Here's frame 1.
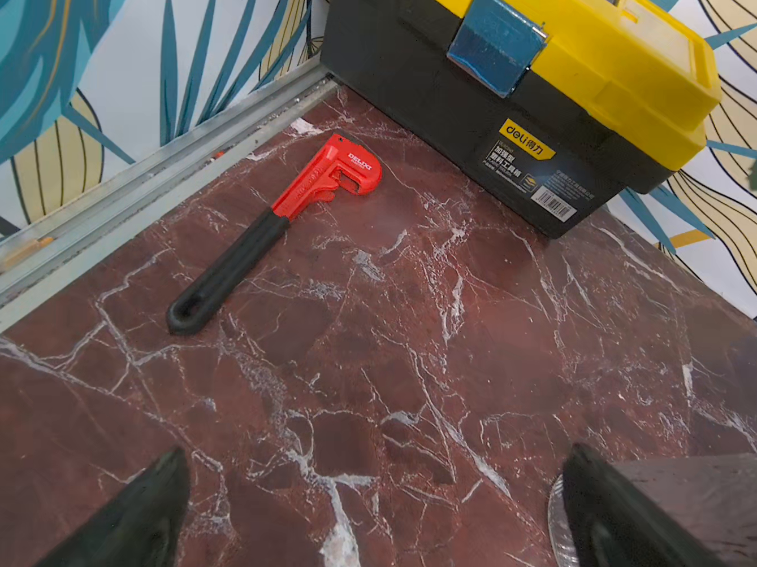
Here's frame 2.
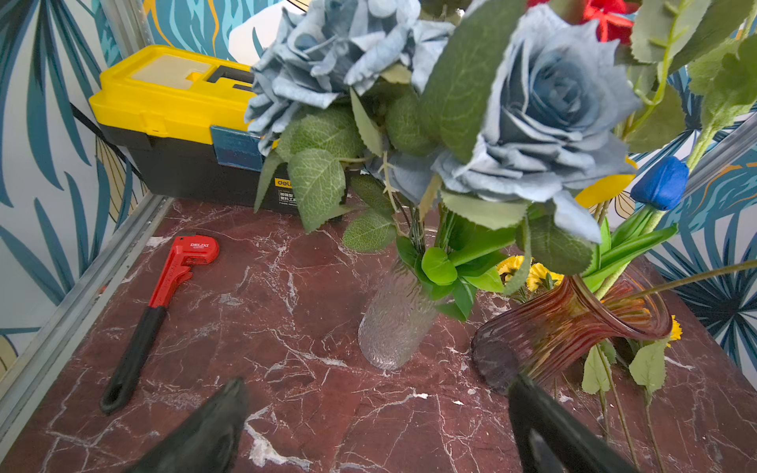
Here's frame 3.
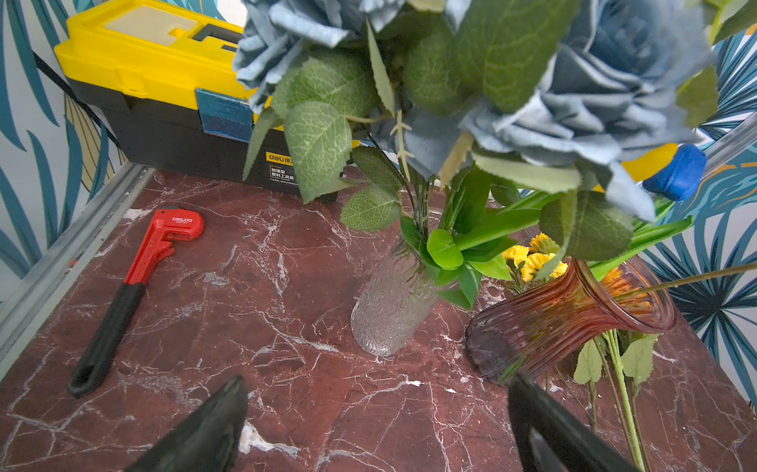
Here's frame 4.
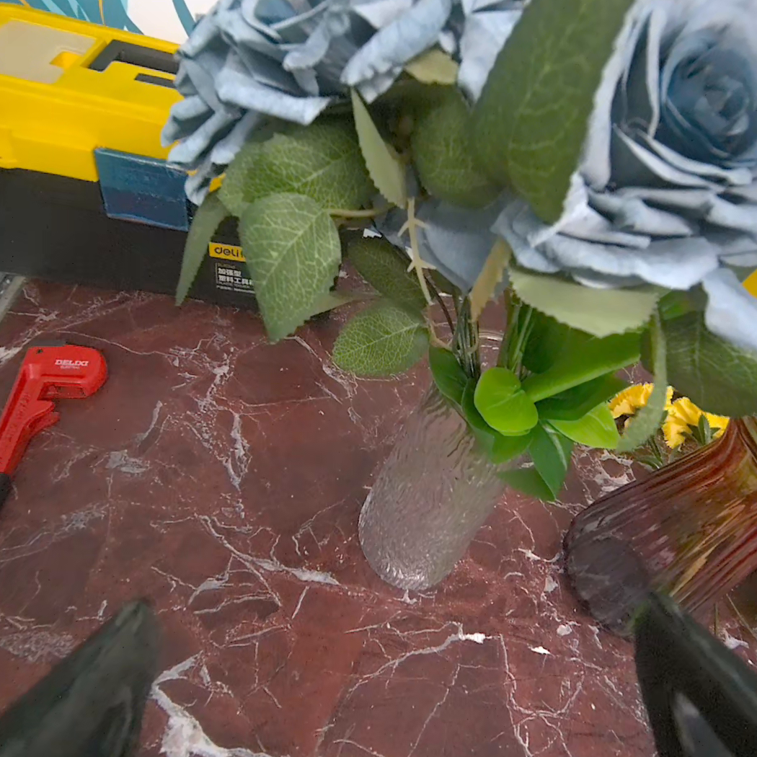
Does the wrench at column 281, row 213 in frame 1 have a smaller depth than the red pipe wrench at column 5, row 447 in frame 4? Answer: yes
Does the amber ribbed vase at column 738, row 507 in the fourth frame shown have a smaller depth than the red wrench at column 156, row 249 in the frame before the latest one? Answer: yes
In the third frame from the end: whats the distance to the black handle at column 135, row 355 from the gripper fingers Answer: 0.352 m
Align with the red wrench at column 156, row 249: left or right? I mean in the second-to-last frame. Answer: left
